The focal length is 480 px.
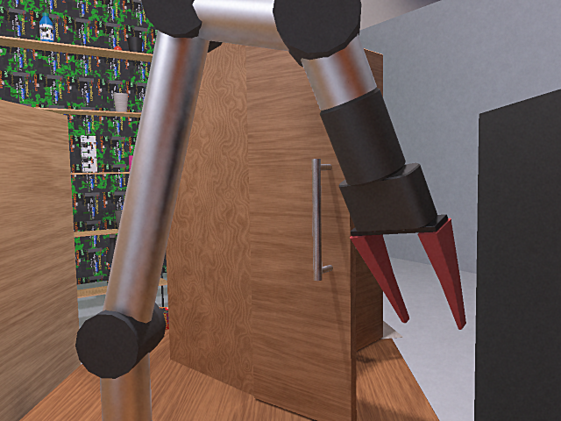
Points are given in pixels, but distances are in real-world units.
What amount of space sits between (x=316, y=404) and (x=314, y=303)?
0.456ft

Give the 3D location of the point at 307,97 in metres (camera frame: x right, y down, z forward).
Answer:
(0.035, -0.145, 0.619)

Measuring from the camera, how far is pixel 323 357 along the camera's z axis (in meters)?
0.635

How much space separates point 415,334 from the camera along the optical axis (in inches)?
108.51

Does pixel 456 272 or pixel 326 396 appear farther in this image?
pixel 326 396

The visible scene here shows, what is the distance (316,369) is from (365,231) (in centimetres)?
25.5

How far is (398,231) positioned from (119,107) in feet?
8.019

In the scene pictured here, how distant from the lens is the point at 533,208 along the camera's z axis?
2.992 feet

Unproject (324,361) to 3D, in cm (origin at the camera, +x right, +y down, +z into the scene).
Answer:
(5.9, 20.0, 63.4)

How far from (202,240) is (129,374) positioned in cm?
30.0

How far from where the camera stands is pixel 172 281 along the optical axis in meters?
0.859

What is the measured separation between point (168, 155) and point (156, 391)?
434 mm

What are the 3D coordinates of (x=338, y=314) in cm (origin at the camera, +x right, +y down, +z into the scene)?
(7.5, 13.3, 61.5)

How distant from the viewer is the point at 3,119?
3.077 feet

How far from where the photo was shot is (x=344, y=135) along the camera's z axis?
0.418 m

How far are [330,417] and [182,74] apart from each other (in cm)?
46.8

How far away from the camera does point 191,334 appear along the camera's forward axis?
83.0 cm

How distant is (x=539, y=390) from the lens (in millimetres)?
900

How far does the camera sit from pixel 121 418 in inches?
20.56
